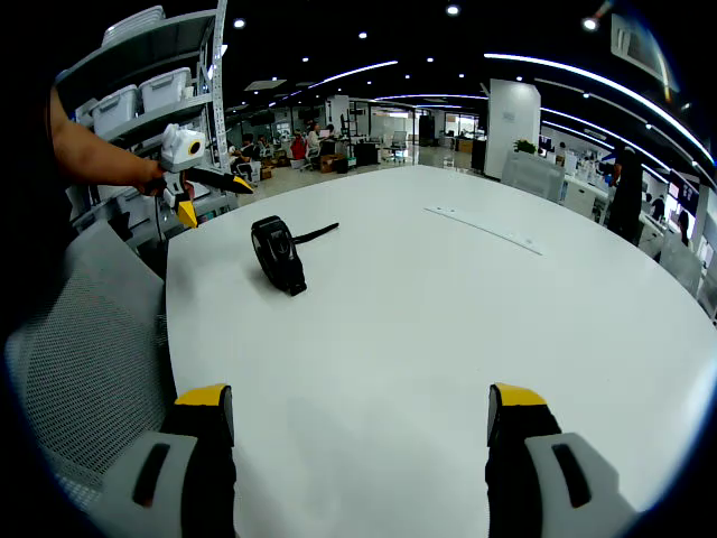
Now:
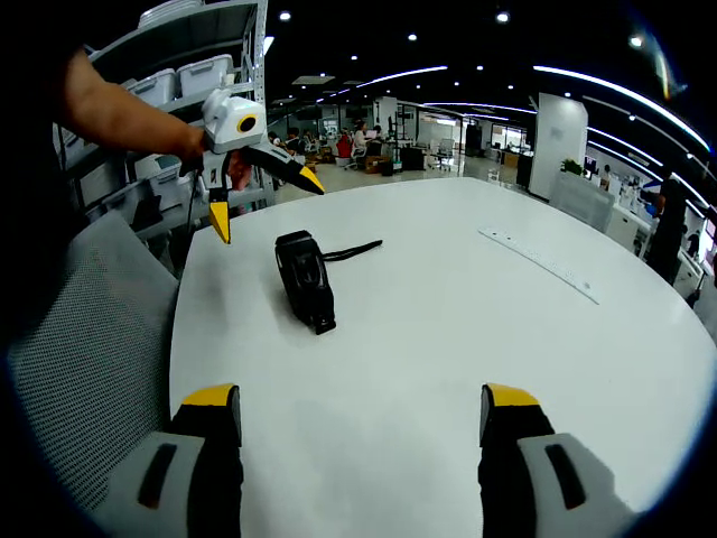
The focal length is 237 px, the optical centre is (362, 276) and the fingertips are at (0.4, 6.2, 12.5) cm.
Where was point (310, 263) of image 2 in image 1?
[282, 238]
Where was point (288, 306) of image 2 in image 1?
[266, 280]
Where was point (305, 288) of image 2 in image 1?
[279, 259]
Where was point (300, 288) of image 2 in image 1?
[275, 260]
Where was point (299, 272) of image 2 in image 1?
[274, 245]
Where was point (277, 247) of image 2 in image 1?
[253, 230]
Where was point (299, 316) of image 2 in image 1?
[276, 284]
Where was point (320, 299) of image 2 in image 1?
[292, 269]
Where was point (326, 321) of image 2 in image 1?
[299, 284]
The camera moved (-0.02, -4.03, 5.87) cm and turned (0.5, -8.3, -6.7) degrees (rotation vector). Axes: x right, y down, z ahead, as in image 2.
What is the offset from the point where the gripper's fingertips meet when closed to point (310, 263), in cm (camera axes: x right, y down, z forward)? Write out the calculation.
In image 1: (282, 238)
Lens distortion: too large to triangulate
Estimated depth ≈ 23.1 cm
Right of the camera = (x - centre x) · depth / focal length = (310 - 362) · 23.1 / 237 = -5.1 cm
Down from the camera = (y - centre y) · depth / focal length = (263 - 276) · 23.1 / 237 = -1.3 cm
Offset = (right, down, depth) - fingertips = (-5.1, -1.3, 23.1) - (0.4, 6.2, 12.5) = (-5.5, -7.5, 10.6) cm
Would closing now pinch that exact spot? no
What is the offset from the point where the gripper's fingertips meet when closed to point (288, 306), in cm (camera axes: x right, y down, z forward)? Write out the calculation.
In image 1: (266, 280)
Lens distortion: small
Without the rotation = (266, 280) rotated by (-0.5, 8.3, 6.7) degrees = (304, 273)
Shift in y = 273 - 306 = -33 px
Pixels from centre = 273 - 276 = -3 px
Depth = (focal length · move down - pixels from centre · move ahead) / shift = (237 · (-4.03) - (-3) · 5.87) / (-33) = (-955.11 - (-17.61)) / (-33) = -937.5 / (-33) = 28.4 cm
Right of the camera ≈ -9.2 cm
Down from the camera ≈ 3.7 cm
Offset = (right, down, depth) - fingertips = (-9.2, 3.7, 28.4) - (0.4, 6.2, 12.5) = (-9.6, -2.5, 15.9) cm
Would closing now pinch that exact spot? no
